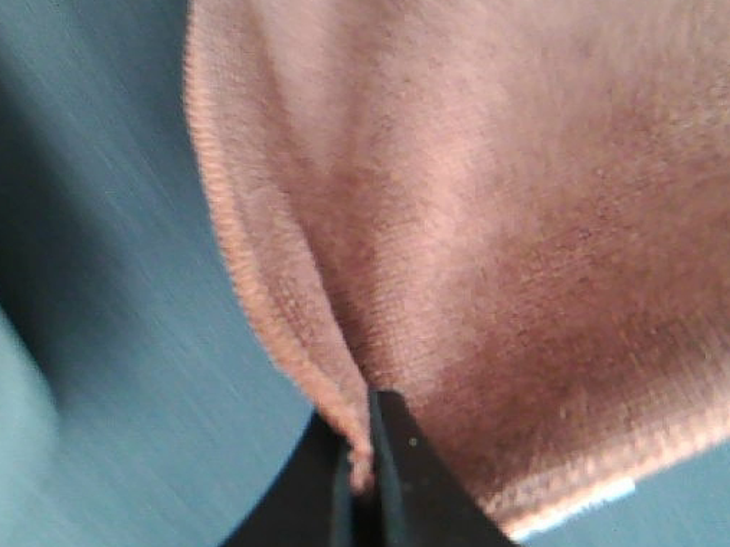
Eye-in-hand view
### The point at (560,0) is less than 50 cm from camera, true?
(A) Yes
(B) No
A

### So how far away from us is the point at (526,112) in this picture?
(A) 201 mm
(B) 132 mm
A

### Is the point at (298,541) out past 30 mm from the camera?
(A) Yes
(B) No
A

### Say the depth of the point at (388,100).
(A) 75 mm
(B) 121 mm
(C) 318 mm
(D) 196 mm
D

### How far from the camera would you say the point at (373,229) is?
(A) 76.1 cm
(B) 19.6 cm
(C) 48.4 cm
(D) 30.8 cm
B

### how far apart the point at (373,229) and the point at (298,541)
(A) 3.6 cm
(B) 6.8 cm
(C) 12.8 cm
C

